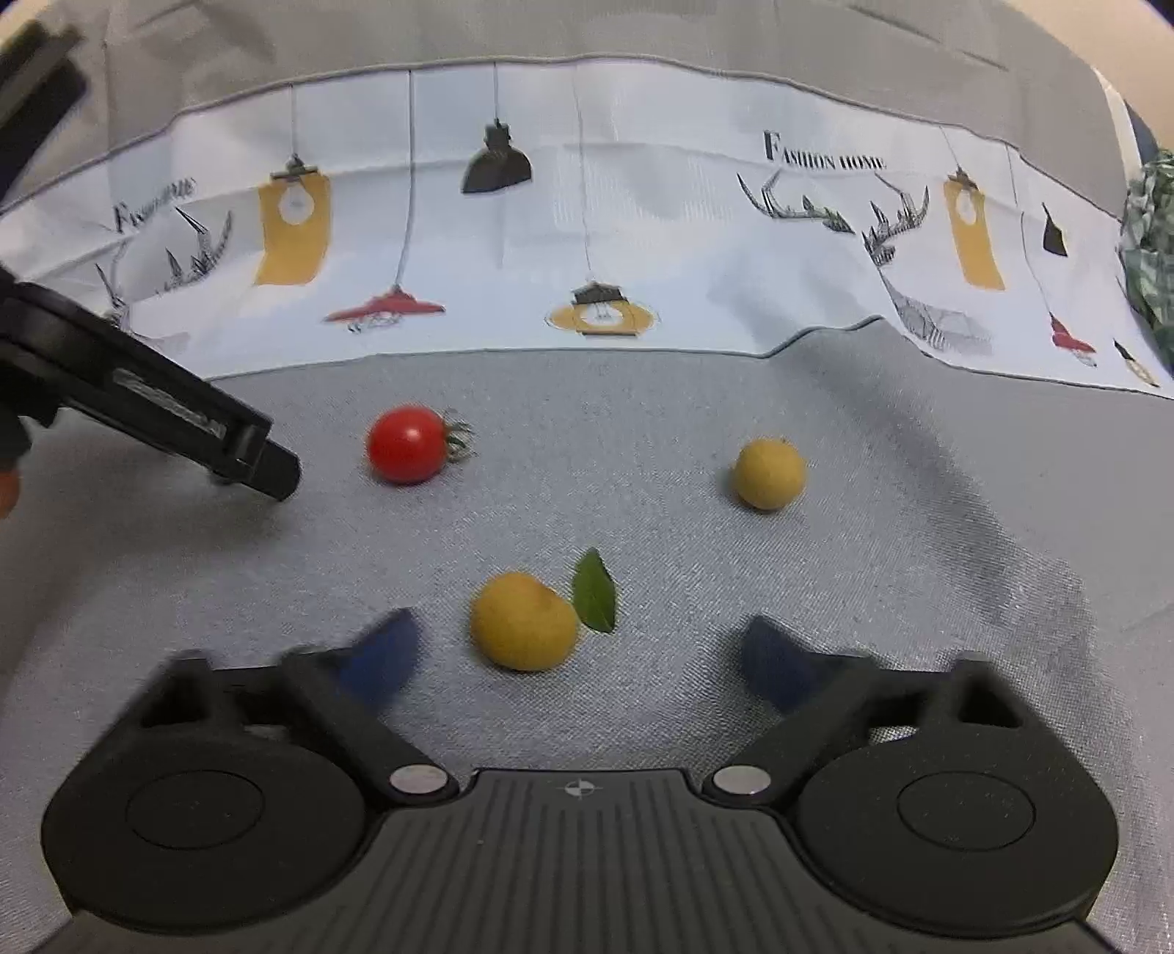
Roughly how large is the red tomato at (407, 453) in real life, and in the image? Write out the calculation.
Physical span ≈ 3.0 cm
Edges: (407, 405), (407, 483)
Span in pixels = 483 - 405 = 78 px
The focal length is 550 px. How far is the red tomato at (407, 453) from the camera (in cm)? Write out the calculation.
Depth = focal length × physical span / span in pixels = 550 × 3.0 / 78 = 21.2 cm
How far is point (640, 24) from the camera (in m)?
0.344
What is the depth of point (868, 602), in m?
0.160
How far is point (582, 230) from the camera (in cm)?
37.6
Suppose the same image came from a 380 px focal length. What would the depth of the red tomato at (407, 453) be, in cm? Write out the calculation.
Depth = focal length × physical span / span in pixels = 380 × 3.0 / 78 = 14.6 cm
